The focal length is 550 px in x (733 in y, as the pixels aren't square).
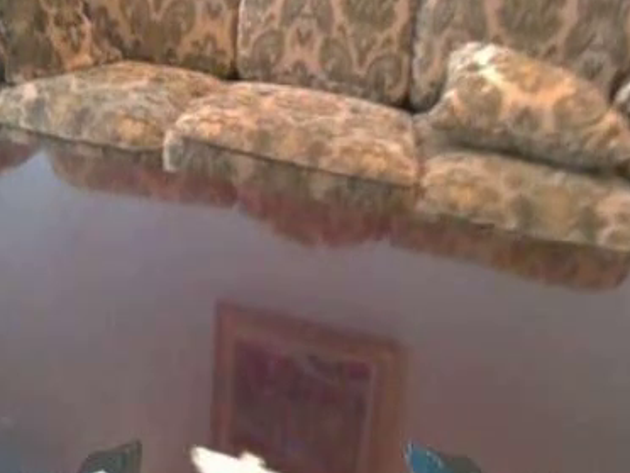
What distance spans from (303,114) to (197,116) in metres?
0.25

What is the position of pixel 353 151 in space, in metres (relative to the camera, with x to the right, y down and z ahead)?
(0.075, -0.132, 1.193)

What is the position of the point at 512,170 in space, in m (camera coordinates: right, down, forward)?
(0.412, -0.103, 1.240)

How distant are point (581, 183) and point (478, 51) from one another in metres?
0.40

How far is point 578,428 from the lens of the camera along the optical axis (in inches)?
19.19

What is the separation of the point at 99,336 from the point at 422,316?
0.33m

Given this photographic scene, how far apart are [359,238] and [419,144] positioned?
703 mm

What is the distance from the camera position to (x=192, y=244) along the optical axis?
0.66 metres

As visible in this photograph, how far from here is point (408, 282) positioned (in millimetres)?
658

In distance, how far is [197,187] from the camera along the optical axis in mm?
826

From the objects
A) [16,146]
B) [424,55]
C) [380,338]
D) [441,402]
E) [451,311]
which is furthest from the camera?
[424,55]

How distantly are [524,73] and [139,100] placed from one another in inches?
36.09

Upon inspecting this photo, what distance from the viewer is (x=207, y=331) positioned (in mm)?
513

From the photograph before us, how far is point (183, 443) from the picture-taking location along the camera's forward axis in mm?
387

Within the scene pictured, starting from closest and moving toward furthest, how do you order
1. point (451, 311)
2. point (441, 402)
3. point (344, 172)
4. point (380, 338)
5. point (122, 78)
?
point (441, 402) < point (380, 338) < point (451, 311) < point (344, 172) < point (122, 78)

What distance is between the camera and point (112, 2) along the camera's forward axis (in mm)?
1719

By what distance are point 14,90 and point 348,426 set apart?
3.991ft

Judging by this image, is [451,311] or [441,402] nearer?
[441,402]

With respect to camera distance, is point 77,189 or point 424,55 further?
point 424,55

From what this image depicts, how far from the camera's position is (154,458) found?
0.37m

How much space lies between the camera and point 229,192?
82.5 cm

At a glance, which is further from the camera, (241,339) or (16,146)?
(16,146)

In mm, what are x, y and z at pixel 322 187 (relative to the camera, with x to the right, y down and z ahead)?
(11, -75, 1162)
